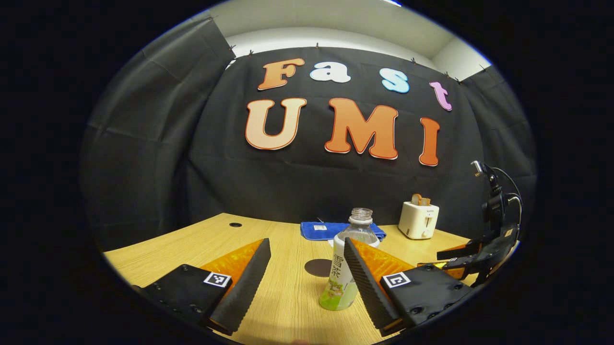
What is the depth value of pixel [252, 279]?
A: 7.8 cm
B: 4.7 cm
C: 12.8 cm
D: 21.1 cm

A

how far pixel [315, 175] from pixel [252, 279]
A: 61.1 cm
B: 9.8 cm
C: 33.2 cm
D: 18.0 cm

A

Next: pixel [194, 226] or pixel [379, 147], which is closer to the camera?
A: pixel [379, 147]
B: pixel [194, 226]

B

